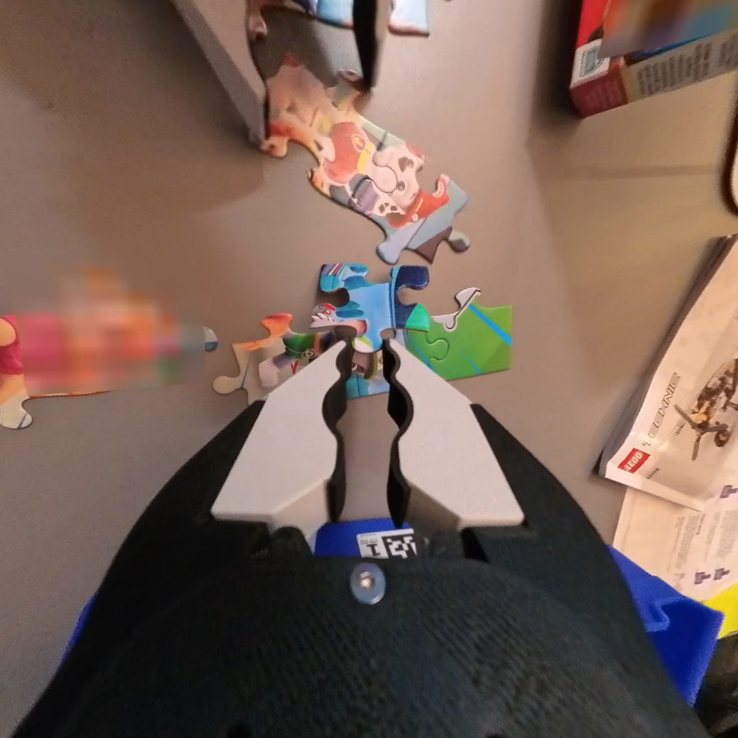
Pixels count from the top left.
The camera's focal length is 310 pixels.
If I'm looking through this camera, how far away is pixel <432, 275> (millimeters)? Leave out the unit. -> 189
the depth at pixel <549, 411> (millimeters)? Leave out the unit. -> 229
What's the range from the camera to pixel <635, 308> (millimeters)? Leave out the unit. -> 224
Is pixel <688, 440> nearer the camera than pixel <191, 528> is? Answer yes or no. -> no
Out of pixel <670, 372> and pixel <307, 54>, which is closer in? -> pixel <307, 54>
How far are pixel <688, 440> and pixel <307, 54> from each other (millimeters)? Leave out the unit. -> 370
